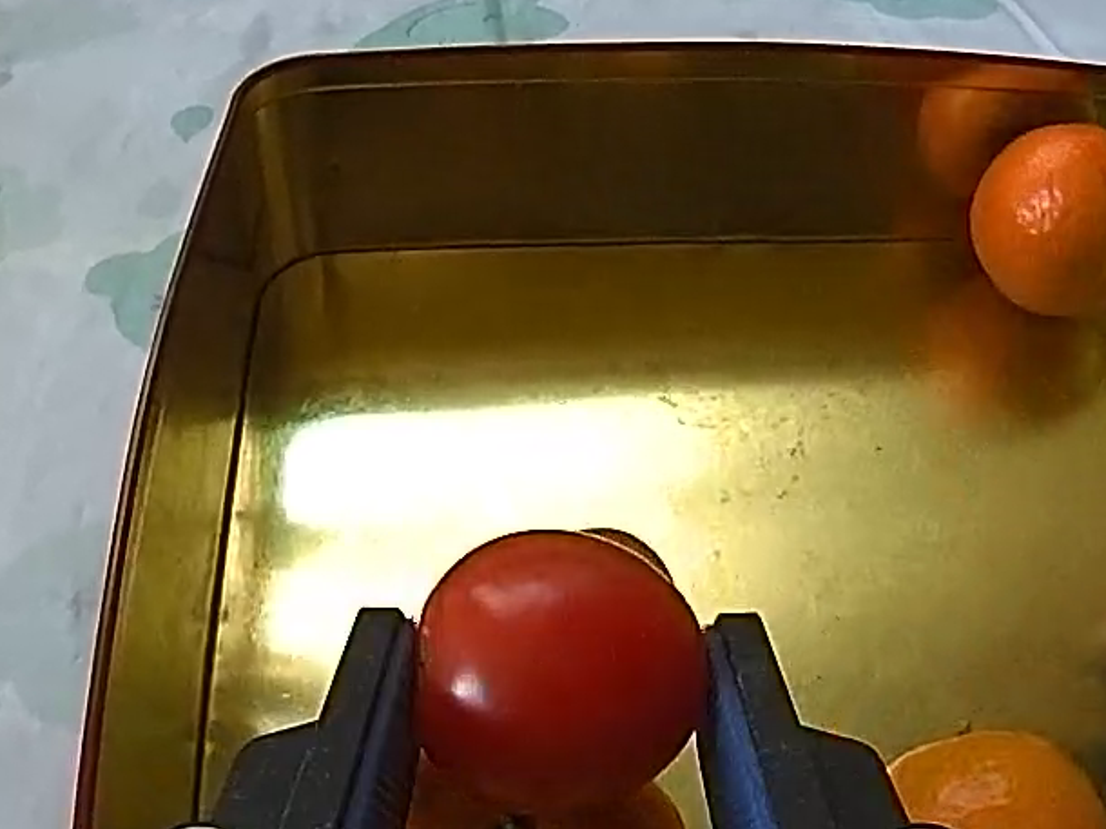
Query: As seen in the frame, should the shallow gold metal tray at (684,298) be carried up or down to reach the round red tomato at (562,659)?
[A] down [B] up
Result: [A] down
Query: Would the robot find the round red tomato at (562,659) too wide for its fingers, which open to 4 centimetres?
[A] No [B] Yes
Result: [A] No
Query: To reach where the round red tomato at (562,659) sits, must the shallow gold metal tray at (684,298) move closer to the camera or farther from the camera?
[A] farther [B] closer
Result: [B] closer
